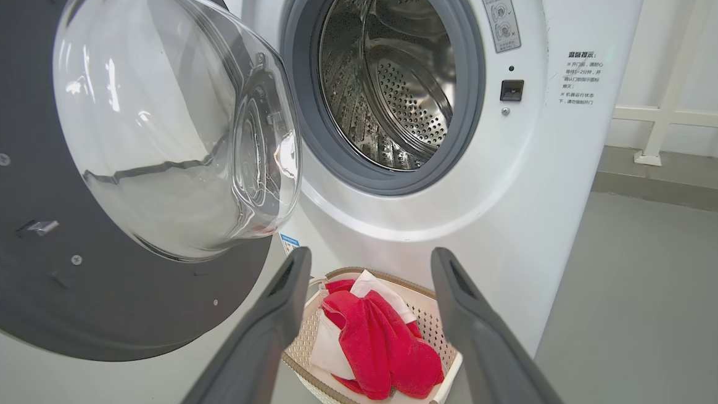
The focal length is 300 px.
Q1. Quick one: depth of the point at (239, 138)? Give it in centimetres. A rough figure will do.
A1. 37 cm

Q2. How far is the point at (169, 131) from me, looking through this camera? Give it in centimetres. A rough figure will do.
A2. 30 cm

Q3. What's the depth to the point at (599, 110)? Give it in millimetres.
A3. 308 mm

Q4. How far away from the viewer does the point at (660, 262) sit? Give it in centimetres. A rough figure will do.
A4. 74 cm

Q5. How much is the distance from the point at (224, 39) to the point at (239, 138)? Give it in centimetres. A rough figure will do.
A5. 11 cm

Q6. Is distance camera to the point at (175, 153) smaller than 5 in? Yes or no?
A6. no

